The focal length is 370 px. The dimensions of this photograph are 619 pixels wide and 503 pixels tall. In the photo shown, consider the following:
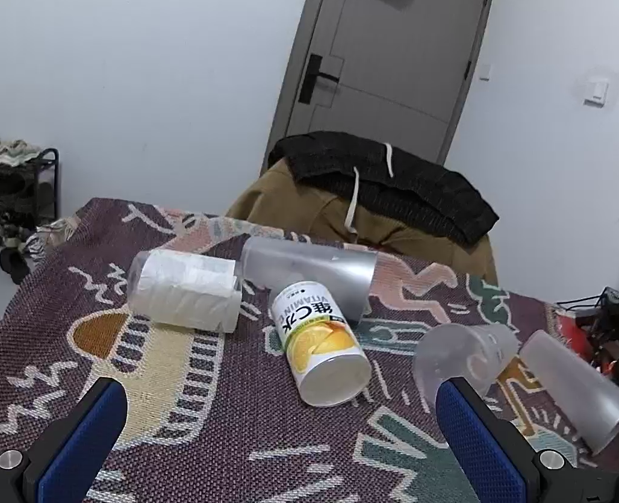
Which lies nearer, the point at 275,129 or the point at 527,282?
the point at 527,282

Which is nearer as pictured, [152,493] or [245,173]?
[152,493]

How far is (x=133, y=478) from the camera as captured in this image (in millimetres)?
187

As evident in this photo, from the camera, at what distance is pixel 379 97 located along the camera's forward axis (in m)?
1.63

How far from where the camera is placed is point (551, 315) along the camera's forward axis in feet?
1.93

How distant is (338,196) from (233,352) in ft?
1.55

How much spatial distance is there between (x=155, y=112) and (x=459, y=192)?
1363 mm

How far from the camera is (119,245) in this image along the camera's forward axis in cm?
41.4

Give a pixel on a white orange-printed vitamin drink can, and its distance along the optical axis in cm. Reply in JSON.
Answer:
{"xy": [320, 343], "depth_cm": 28.7}

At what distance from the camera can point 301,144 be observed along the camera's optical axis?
0.72 metres

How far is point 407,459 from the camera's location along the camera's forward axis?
0.27 m

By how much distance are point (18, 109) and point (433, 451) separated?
206.4cm

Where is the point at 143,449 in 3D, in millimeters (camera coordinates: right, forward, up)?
(-112, 208, -135)

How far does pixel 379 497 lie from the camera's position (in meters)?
0.23

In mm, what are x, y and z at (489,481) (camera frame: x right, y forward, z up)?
(47, 72, -56)

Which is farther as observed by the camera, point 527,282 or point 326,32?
point 326,32

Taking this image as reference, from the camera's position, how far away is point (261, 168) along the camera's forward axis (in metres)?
1.71

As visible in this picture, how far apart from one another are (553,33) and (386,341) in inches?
57.37
